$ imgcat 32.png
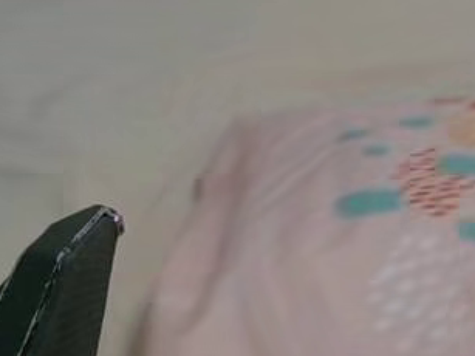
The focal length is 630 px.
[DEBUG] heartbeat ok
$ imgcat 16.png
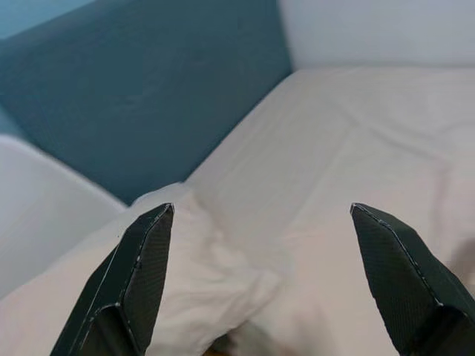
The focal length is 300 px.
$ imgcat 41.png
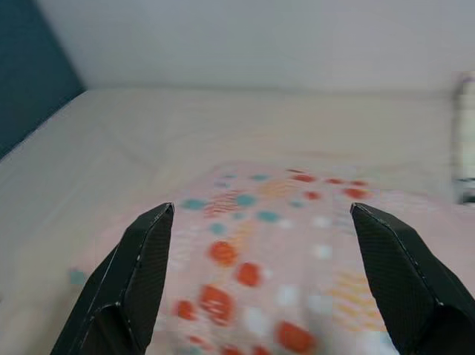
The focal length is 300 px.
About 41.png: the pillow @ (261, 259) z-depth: 0.33 meters.
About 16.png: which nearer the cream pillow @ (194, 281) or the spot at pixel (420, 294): The spot at pixel (420, 294).
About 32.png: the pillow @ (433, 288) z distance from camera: 0.35 meters.
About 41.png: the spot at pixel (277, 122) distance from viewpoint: 0.82 meters.
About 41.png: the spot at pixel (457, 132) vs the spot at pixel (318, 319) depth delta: 0.37 meters.
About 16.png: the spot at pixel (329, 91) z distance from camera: 0.93 meters.
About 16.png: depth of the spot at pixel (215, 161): 0.88 meters.
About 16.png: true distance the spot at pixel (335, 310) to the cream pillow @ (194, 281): 0.23 meters.
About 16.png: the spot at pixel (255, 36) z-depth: 0.95 meters.
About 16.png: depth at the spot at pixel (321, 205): 0.63 meters.
